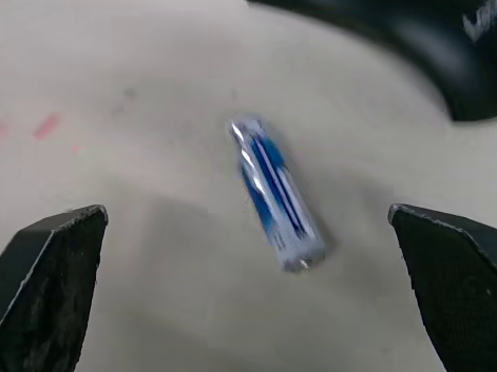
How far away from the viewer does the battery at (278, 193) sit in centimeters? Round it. 12
